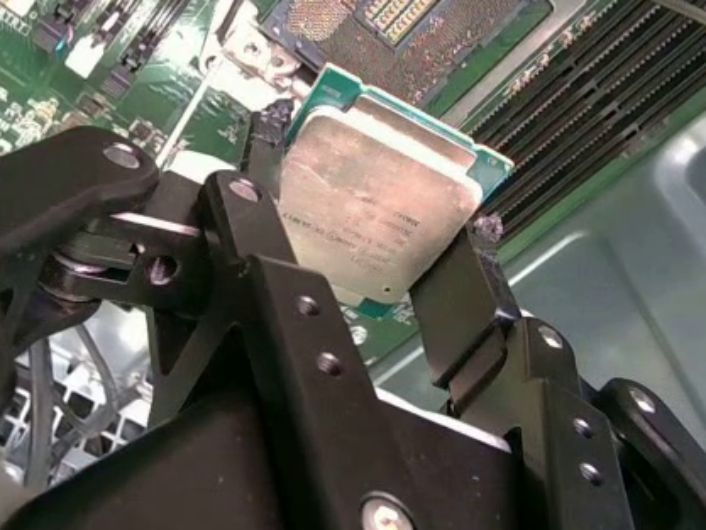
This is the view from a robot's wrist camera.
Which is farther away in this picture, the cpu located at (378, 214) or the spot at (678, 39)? spot at (678, 39)
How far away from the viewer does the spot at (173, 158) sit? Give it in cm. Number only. 20.6
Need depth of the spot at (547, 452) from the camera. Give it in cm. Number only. 9.1
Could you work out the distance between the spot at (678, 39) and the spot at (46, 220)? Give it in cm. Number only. 17.4
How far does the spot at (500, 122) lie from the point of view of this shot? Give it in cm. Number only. 20.1
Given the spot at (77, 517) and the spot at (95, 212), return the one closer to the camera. spot at (77, 517)
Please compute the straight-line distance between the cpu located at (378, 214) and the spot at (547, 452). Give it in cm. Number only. 7.0
